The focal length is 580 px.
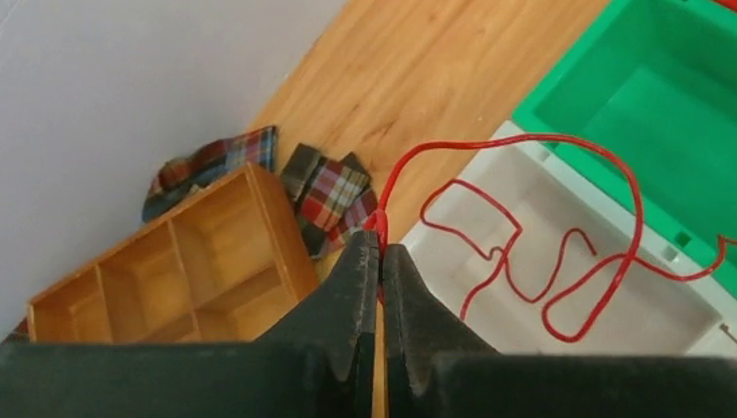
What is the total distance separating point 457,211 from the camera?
373mm

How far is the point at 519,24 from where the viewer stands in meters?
0.46

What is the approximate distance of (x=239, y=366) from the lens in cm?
3.5

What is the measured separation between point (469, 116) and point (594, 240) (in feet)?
0.47

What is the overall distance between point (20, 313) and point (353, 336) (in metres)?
0.60

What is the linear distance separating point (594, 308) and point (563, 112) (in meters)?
0.13

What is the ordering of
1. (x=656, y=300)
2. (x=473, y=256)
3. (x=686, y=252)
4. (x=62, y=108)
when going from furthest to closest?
(x=62, y=108)
(x=473, y=256)
(x=656, y=300)
(x=686, y=252)

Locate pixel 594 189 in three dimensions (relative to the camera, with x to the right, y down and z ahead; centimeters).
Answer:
(12.7, -1.1, 32.3)

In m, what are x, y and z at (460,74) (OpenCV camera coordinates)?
(0.077, -0.112, 0.481)

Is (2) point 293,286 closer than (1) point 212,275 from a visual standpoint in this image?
Yes

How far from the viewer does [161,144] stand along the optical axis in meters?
0.55

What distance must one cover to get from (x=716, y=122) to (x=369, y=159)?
265 millimetres

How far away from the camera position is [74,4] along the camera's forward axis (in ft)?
1.40

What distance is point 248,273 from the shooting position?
0.51 metres

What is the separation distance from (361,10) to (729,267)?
396mm

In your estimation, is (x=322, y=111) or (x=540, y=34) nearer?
(x=540, y=34)

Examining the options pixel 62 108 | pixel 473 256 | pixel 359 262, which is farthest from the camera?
pixel 62 108

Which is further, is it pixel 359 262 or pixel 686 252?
pixel 686 252

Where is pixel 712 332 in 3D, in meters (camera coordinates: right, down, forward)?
(0.184, 0.066, 0.308)

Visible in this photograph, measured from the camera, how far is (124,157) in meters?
0.53

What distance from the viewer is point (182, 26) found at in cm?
48.5

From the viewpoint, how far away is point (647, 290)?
0.37 meters
